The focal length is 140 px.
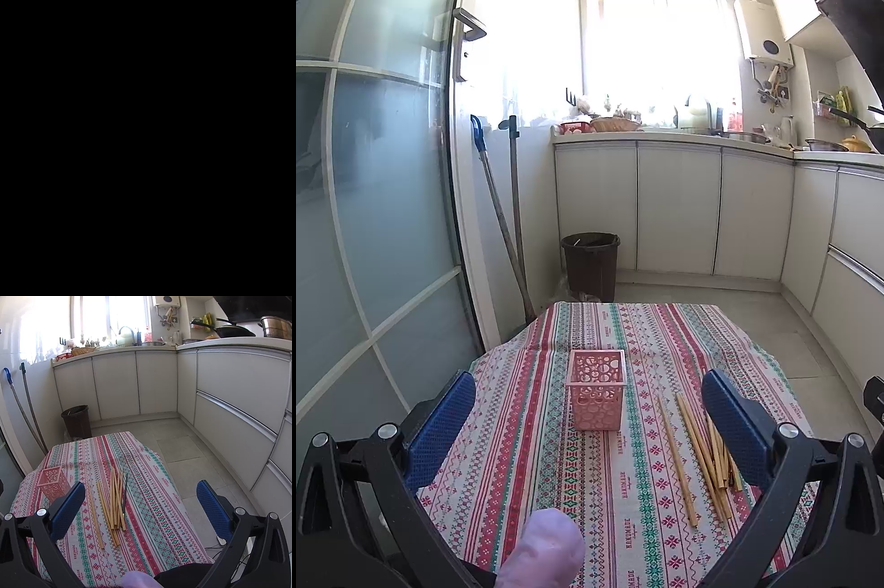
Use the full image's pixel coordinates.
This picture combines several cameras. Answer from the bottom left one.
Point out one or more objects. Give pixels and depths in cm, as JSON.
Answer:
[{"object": "chopsticks", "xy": [114, 498], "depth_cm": 37.1}]

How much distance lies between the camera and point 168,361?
3.784ft

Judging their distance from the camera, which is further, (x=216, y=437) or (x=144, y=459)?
(x=216, y=437)

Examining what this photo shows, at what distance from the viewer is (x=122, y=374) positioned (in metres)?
1.154

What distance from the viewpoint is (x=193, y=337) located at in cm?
120.5

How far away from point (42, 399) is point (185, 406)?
1.239 meters

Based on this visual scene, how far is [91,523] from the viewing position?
0.306 metres

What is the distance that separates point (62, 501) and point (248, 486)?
2.559 ft

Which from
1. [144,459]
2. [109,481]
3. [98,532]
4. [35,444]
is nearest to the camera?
[98,532]

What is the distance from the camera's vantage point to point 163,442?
3.633 ft

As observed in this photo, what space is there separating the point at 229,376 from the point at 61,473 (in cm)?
85.0

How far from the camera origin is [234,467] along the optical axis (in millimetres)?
672

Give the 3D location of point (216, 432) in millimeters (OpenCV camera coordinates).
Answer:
(459, -62, 817)

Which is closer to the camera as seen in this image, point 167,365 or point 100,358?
point 100,358

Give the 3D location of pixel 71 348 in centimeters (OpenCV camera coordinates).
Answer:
(-93.9, -121.1, 127.8)

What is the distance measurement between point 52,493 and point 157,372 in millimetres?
1252

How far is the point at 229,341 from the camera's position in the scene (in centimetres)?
45.7

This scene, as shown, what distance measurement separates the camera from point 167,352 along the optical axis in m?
1.105
